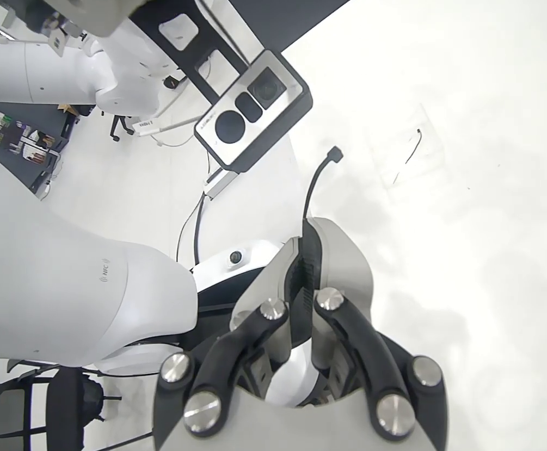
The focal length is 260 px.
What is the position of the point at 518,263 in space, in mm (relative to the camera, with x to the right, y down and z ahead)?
(284, 43, 271)

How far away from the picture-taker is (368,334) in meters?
0.074

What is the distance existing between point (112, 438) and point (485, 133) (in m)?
2.443

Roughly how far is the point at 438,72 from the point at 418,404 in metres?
0.513

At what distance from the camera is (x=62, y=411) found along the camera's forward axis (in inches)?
52.53

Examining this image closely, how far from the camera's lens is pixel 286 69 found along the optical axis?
142mm

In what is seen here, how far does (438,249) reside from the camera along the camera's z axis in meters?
0.326

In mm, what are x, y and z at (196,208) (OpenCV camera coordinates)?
(-505, -124, 1871)

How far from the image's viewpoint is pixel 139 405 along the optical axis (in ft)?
5.345

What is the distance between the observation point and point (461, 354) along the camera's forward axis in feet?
0.905

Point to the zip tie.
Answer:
[314,180]

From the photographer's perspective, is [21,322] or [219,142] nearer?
[219,142]

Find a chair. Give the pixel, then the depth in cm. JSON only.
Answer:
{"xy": [63, 412], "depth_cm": 132.5}

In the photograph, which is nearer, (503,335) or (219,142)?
(219,142)

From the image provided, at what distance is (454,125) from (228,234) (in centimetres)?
136.3

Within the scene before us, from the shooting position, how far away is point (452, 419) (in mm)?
261

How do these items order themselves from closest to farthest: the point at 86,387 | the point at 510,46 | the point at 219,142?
1. the point at 219,142
2. the point at 510,46
3. the point at 86,387

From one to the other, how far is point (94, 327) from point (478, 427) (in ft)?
1.718

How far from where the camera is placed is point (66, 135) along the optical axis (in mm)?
4667
